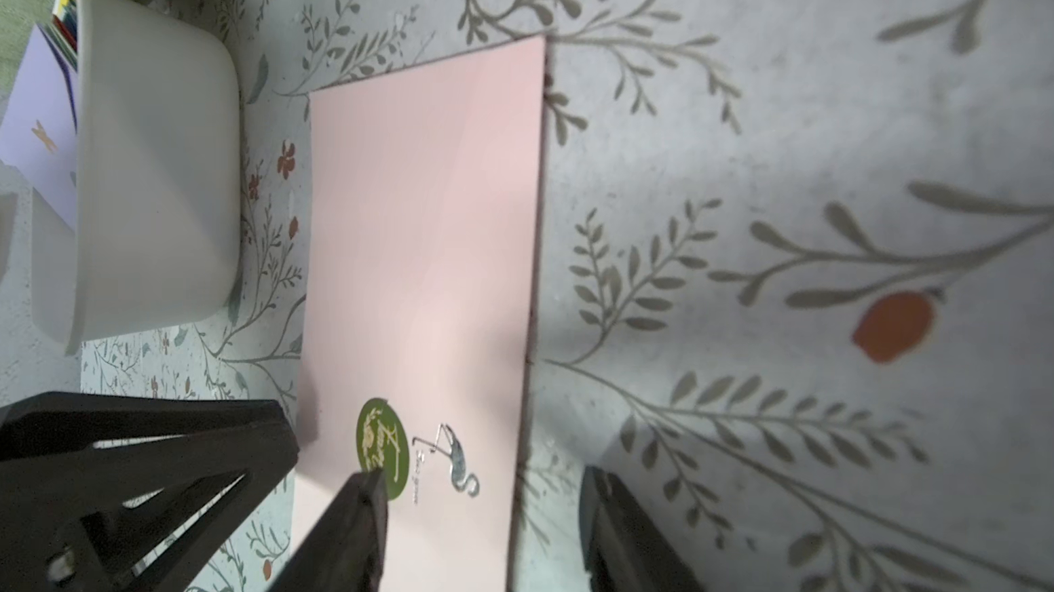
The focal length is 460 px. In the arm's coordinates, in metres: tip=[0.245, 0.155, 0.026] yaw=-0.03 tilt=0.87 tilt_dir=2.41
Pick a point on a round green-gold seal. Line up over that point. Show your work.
Round green-gold seal: pixel (381, 432)
Where the gripper would land: (539, 472)
Gap right in the picture ~ -0.063 m
Gap up in the picture ~ -0.005 m (as if seen from straight overhead; perspective puts the point's pixel above the landing spot)
Picture right, in the arm's axes = (cos(yaw), sin(yaw)) = (cos(-0.03), sin(-0.03)) = (1.000, -0.030)
Picture up, in the arm's axes = (-sin(yaw), cos(yaw)) = (0.030, 1.000)
Move = gap right * picture right + gap up * picture up = -0.063 * (1.000, -0.030) + (-0.005) * (0.030, 1.000) = (-0.063, -0.003) m
New position = tip + move = (0.245, 0.155) + (-0.063, -0.003) = (0.182, 0.152) m
Length of the move = sqrt((-0.063)**2 + (-0.003)**2) = 0.063 m
Already lined up (within 0.02 m)? 0.063 >= 0.02, so no
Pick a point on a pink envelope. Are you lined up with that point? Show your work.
Pink envelope: pixel (426, 139)
Where the gripper would land: (539, 472)
Gap right in the picture ~ -0.039 m
Gap up in the picture ~ 0.082 m
Picture right, in the arm's axes = (cos(yaw), sin(yaw)) = (cos(-0.03), sin(-0.03)) = (1.000, -0.030)
Picture up, in the arm's axes = (-sin(yaw), cos(yaw)) = (0.030, 1.000)
Move = gap right * picture right + gap up * picture up = -0.039 * (1.000, -0.030) + 0.082 * (0.030, 1.000) = (-0.037, 0.083) m
New position = tip + move = (0.245, 0.155) + (-0.037, 0.083) = (0.208, 0.238) m
Length of the move = sqrt((-0.037)**2 + 0.083**2) = 0.091 m
Lined up (within 0.02 m)? 0.091 >= 0.02, so no
